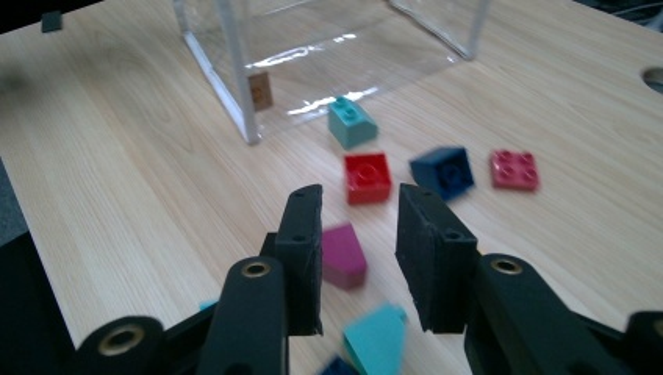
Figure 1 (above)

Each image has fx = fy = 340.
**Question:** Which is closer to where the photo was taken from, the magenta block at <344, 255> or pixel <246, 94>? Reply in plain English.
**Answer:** The magenta block at <344, 255>, by the look of it.

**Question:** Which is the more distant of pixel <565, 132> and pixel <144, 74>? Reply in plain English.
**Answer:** Pixel <144, 74> is the more distant one.

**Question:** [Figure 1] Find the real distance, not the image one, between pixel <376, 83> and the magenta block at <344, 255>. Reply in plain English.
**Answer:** Estimated: 19.5 cm.

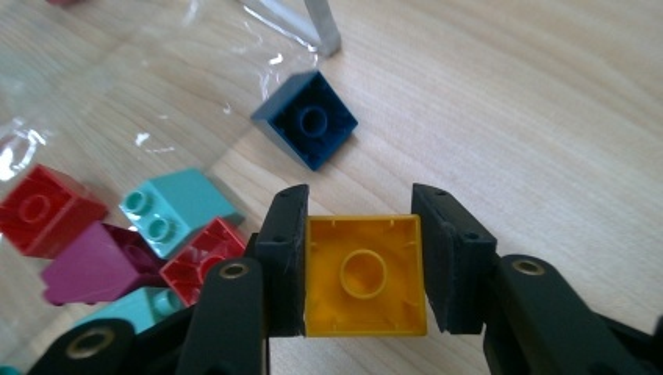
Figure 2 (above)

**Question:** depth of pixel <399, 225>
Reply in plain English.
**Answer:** I'd estimate 9.2 cm.

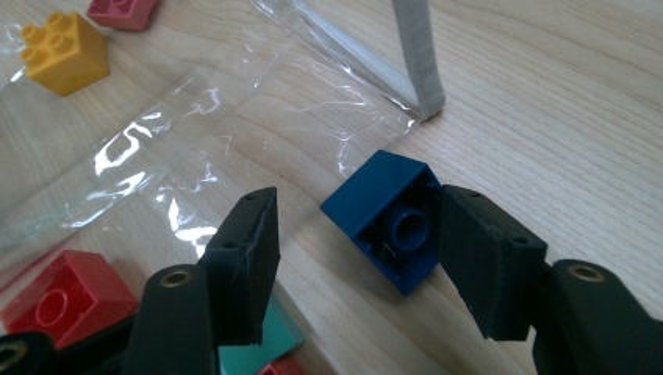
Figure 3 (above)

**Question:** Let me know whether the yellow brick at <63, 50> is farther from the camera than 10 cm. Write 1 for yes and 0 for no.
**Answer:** 1

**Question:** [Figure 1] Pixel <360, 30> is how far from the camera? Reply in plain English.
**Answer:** I'd say 38.7 cm.

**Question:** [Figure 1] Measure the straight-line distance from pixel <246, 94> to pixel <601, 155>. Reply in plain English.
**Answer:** My estimate is 28.9 cm.

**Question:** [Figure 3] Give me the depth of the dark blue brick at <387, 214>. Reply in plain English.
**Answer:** About 10.4 cm from the camera.

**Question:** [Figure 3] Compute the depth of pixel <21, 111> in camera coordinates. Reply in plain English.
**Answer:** That's 19.4 cm.

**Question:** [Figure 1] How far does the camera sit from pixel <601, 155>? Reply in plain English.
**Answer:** 27.4 cm from the camera.

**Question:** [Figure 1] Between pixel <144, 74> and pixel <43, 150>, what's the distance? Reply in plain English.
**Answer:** Roughly 11.7 cm in a straight line.

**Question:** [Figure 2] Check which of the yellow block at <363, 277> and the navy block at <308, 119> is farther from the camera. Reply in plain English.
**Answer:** The navy block lies farther out.

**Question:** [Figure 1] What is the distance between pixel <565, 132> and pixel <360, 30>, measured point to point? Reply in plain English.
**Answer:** Roughly 23.5 cm in a straight line.

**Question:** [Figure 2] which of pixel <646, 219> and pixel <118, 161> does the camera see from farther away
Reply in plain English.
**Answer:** The more distant is pixel <118, 161>.

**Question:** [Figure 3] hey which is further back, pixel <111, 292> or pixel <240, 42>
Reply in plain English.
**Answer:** Pixel <240, 42> sits farther back.

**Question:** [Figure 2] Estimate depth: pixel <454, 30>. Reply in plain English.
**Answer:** 17.8 cm, roughly.

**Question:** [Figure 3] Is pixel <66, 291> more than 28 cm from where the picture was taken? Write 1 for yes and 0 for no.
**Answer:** 0

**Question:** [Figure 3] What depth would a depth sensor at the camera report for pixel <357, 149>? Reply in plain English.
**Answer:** Roughly 14.0 cm from the viewpoint.

